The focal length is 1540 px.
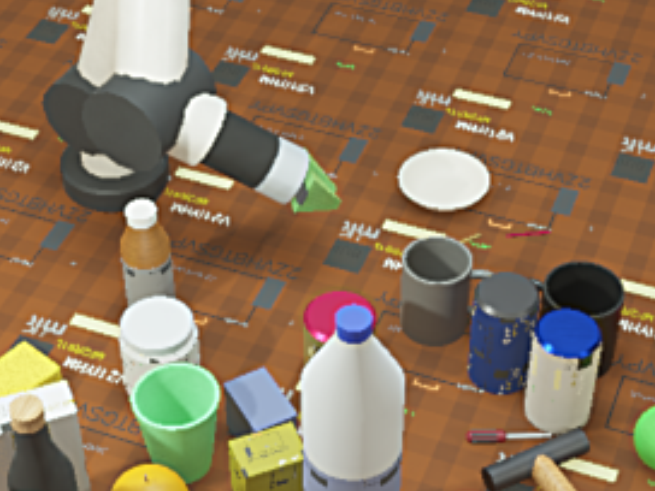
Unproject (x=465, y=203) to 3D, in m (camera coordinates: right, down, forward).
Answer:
(0.160, -0.049, 1.784)

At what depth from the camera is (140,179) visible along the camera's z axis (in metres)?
1.80

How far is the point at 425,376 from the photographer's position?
162.3cm

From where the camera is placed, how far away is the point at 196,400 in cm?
152.3

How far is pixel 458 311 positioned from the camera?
5.345 feet

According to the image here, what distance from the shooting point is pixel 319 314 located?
5.043 ft

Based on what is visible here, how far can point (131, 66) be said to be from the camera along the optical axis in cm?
157.0

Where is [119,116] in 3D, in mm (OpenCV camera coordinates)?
(-213, -131, 1568)

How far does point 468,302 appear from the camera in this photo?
1642 mm

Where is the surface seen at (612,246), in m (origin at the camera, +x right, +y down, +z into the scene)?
(0.327, 0.002, 1.767)

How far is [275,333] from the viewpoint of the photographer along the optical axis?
1670mm

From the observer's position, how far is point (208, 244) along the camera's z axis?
1.77m
